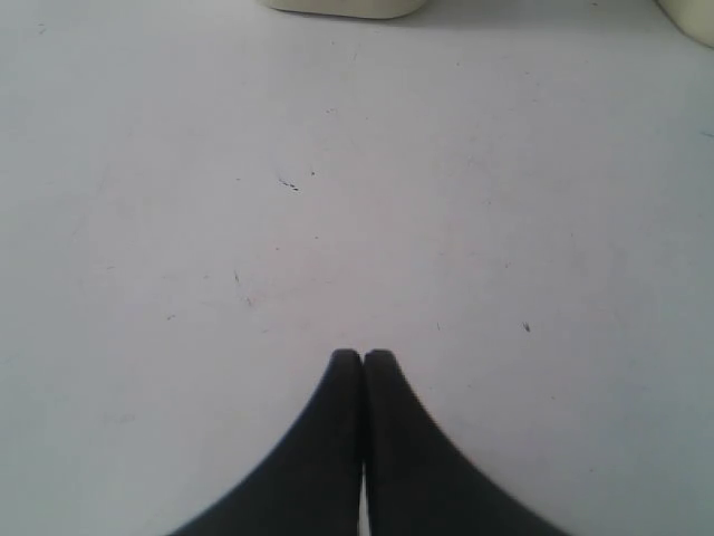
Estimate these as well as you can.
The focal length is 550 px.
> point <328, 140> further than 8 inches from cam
Yes
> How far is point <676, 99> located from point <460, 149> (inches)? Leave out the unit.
6.5
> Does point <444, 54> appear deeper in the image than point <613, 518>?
Yes
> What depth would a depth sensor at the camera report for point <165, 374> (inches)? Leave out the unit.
9.2
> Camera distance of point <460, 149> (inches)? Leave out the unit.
13.5
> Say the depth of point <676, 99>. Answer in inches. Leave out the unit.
15.0
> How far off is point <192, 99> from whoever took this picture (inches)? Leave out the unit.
14.6
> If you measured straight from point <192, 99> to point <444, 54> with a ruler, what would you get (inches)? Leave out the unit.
7.4
